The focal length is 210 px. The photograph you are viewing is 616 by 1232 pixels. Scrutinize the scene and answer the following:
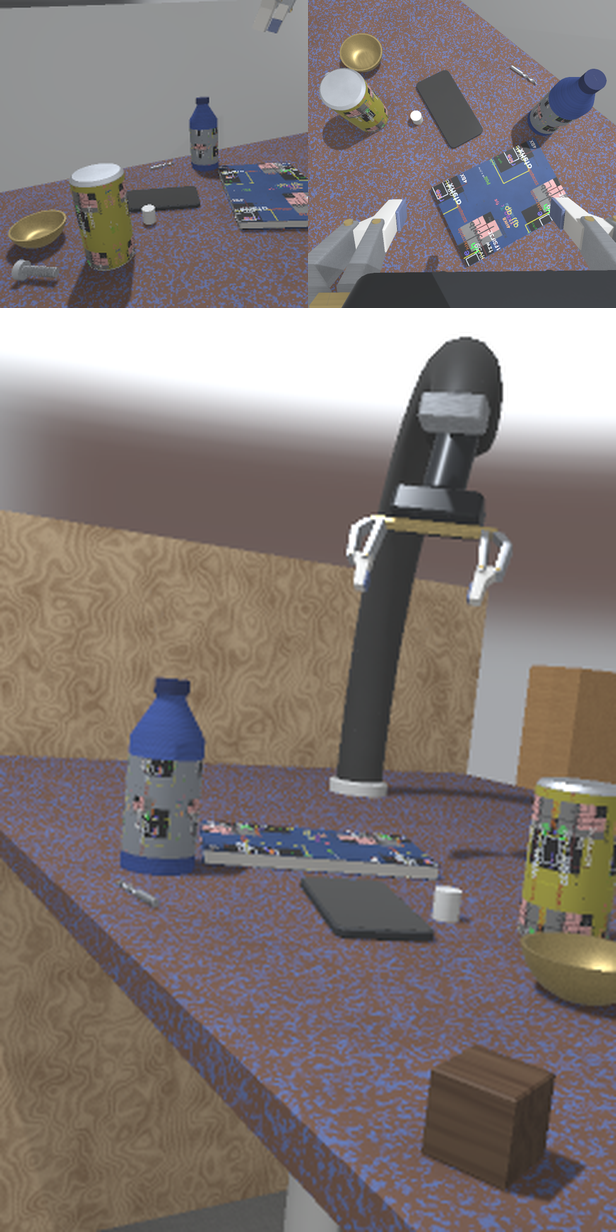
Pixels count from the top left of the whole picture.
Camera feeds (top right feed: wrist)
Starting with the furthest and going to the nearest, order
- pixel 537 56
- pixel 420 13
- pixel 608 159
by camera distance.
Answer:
pixel 537 56, pixel 420 13, pixel 608 159

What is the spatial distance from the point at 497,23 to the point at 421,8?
1.690 ft

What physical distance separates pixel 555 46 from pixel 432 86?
0.576m

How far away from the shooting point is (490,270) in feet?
1.269

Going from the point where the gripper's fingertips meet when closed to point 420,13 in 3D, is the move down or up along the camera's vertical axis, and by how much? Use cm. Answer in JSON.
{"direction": "up", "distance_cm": 34.6}

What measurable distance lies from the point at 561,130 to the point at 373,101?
14.25 inches

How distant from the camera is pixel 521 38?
855 millimetres

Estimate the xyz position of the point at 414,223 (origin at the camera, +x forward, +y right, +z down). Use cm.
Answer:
(39.5, -8.8, 12.8)

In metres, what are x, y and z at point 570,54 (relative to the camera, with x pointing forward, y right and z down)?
(0.754, 0.382, -0.349)

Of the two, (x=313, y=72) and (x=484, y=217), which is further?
(x=313, y=72)

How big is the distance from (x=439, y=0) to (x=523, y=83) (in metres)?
0.267

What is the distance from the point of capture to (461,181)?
1.309ft

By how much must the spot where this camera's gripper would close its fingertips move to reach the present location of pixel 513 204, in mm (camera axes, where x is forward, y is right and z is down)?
(249, 85, 57)

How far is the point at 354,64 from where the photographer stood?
17.23 inches

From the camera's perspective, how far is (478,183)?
0.400 meters

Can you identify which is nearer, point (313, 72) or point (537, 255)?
point (537, 255)

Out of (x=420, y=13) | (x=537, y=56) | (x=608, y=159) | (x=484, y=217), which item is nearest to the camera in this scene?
(x=484, y=217)

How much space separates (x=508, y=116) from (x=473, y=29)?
8.33 inches

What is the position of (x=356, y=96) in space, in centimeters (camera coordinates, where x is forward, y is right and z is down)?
(30.6, -15.0, -8.2)

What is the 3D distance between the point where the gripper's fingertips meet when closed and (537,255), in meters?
0.318

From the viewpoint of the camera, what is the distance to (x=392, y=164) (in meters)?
0.412

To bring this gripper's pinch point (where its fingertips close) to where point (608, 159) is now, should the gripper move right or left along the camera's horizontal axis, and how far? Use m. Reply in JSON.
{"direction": "right", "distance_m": 0.286}

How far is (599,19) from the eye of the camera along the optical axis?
1.983ft

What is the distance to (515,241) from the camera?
38.5cm

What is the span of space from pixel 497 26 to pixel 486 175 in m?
0.762

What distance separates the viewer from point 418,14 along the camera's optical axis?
0.472 meters

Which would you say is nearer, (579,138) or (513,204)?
(513,204)
